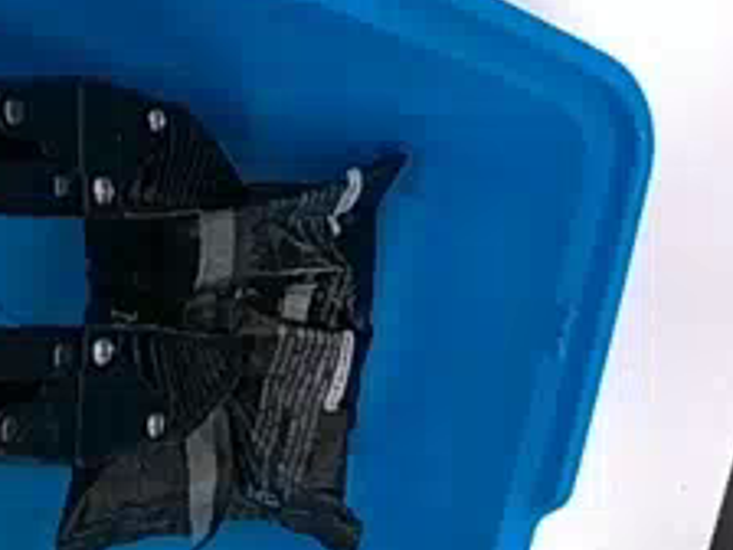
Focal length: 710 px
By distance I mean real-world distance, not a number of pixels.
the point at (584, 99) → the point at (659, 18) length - 0.12 meters
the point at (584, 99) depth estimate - 0.17 meters
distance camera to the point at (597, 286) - 0.18 meters
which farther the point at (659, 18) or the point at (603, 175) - the point at (659, 18)
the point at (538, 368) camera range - 0.18 meters
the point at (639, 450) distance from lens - 0.30 meters
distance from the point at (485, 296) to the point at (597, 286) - 0.04 meters
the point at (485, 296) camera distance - 0.20 meters
